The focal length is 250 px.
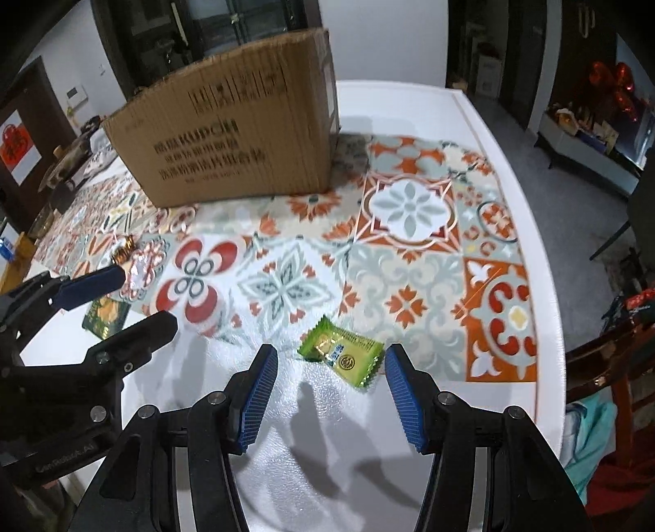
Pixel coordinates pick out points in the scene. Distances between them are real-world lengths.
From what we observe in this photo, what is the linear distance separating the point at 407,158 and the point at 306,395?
0.263 metres

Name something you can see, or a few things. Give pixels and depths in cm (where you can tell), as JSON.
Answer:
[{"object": "green snack packet", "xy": [342, 351], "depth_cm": 15.0}, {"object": "wooden chair", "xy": [614, 368]}, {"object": "dark green packet", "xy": [107, 313]}]

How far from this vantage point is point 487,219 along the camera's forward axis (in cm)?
20.2

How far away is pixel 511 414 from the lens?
62mm

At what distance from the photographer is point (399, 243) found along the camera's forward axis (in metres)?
0.200

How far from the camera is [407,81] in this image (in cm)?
94.8

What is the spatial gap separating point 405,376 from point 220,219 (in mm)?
236

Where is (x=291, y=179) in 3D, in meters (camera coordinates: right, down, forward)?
(-0.038, -0.097, 0.223)

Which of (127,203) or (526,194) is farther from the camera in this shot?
(526,194)

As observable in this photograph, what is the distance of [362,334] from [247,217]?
0.536ft

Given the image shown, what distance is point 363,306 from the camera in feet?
0.581

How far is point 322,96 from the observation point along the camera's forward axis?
178mm

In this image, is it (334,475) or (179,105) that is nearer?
(334,475)

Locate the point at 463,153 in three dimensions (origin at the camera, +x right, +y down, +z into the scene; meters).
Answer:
(0.168, -0.163, 0.259)

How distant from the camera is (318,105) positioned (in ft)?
0.553

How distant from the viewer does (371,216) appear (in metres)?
0.218

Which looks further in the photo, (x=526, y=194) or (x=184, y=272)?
(x=526, y=194)

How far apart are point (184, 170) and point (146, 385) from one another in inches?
8.41
